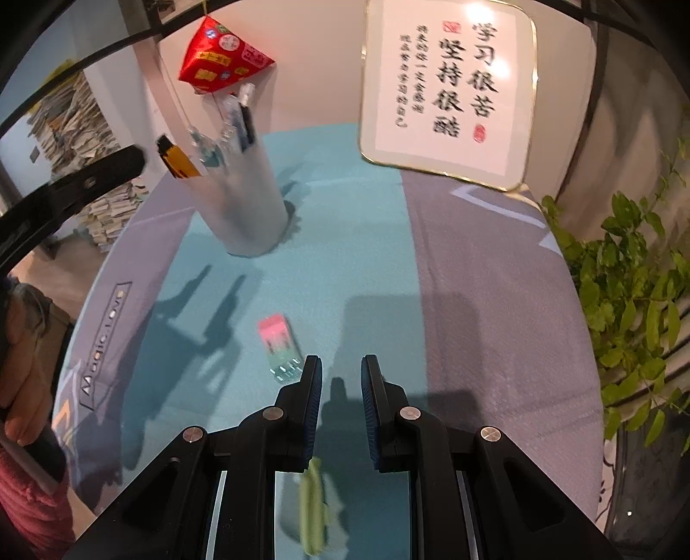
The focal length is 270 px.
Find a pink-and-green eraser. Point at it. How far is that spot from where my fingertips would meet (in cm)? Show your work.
Where the fingertips would meet: at (345, 367), depth ≈ 12.9 cm
Pink-and-green eraser: at (279, 347), depth ≈ 17.2 cm
Ahead = object depth − fingertip depth = 17.2 − 12.9 = 4.3 cm
Right of the fingertips ≈ -4.3 cm
Down from the fingertips ≈ -0.1 cm
Straight-line distance = √(ahead² + right² + down²) = √(4.3² + (-4.3)² + (-0.1)²) = 6.1 cm
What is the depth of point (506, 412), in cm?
13.3
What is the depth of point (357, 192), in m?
0.26
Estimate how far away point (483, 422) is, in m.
0.13
